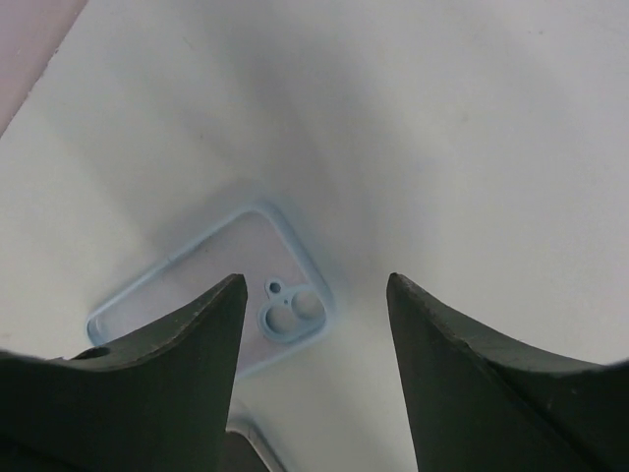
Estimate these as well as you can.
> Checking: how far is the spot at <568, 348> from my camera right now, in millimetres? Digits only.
184
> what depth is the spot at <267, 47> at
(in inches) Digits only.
7.7
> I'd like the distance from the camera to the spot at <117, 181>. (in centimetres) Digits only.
23.0
